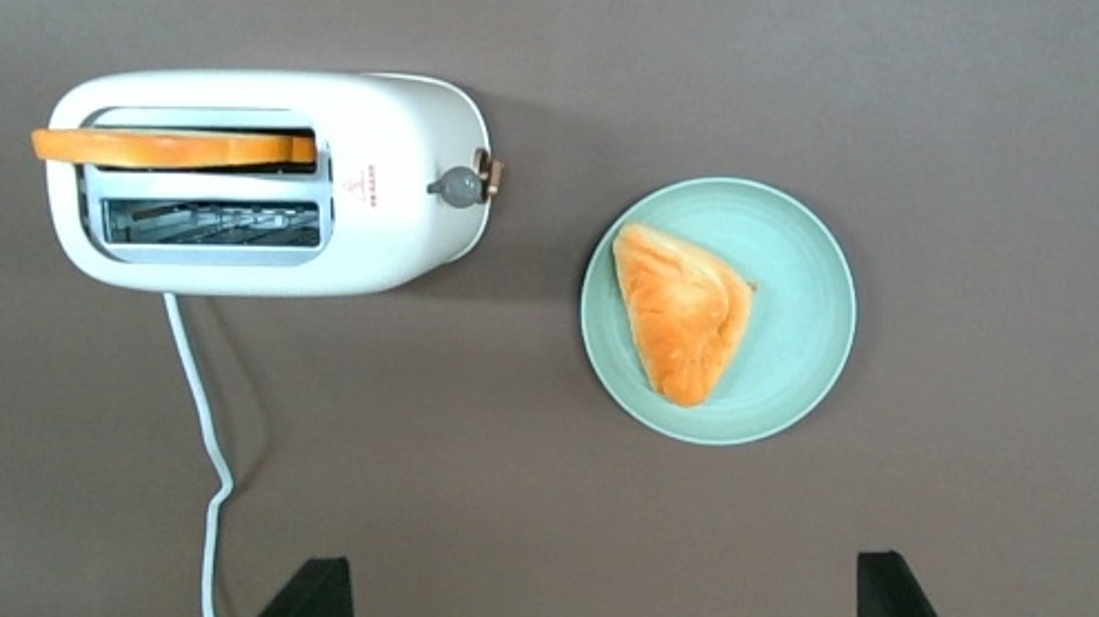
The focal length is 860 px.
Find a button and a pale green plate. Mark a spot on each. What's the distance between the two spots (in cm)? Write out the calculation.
Button: at (460, 185), depth ≈ 50.5 cm
Pale green plate: at (802, 251), depth ≈ 63.0 cm
Offset in the image plane ≈ 22.5 cm
Depth offset = 63.0 − 50.5 = 12.5 cm
Total distance = √(offset in the image plane² + depth offset²) = √(22.5² + 12.5²) = 25.7 cm
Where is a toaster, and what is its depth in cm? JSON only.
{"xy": [389, 240], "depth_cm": 49.4}
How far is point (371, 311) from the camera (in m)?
0.662
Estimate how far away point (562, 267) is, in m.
0.651
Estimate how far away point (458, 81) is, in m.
0.633
